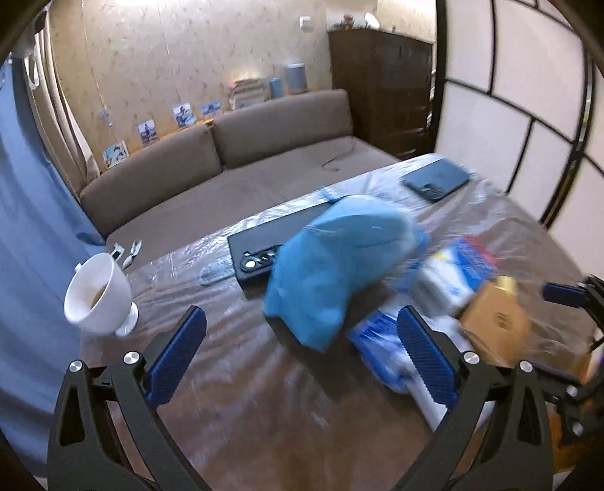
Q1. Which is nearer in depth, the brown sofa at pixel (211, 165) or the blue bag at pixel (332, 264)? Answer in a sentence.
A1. Comparing the brown sofa at pixel (211, 165) with the blue bag at pixel (332, 264), the nearer to the camera is the blue bag.

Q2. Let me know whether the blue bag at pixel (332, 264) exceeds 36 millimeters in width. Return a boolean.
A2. true

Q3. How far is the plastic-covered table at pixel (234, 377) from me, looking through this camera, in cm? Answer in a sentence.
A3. The plastic-covered table at pixel (234, 377) is at a depth of 17.2 centimeters.

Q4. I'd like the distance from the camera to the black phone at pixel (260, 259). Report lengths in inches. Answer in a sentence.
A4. The depth of the black phone at pixel (260, 259) is 9.4 inches.

